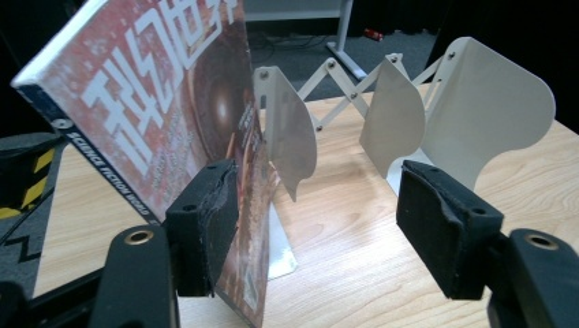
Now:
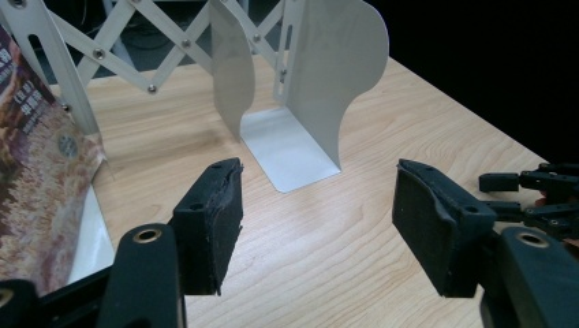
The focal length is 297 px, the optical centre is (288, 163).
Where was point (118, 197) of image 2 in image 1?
[291, 214]
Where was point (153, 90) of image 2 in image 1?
[320, 129]
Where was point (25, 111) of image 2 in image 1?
[253, 149]
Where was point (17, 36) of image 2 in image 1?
[256, 97]
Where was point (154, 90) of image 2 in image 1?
[320, 129]
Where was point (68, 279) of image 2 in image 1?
[268, 274]
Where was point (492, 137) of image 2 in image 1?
out of view
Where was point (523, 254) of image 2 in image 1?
on the gripper
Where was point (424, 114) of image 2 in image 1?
[559, 160]
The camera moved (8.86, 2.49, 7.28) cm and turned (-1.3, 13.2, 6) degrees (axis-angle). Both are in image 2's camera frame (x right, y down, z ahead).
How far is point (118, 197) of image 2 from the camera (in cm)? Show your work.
Match in image 1: (291, 214)
Lens distortion: small
With the camera's turn undone = (291, 214) rotated by (1.3, -13.2, -6) degrees = (227, 211)
Disparity in x = 227 - 118 = 109 px
Pixels from centre = 227 - 288 = -61 px
Depth = (focal length · move right - pixels from centre · move ahead) / disparity = (297 · 8.86 - (-61) · 7.28) / 109 = (2631.42 - (-444.08)) / 109 = 3075.5 / 109 = 28.2 cm
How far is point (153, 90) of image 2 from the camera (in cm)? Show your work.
Match in image 1: (320, 129)
Lens distortion: small
With the camera's turn undone = (320, 129) rotated by (1.3, -13.2, -6) degrees = (247, 122)
Disparity in x = 247 - 153 = 94 px
Pixels from centre = 247 - 288 = -41 px
Depth = (focal length · move right - pixels from centre · move ahead) / disparity = (297 · 8.86 - (-41) · 7.28) / 94 = (2631.42 - (-298.48)) / 94 = 2929.9 / 94 = 31.2 cm
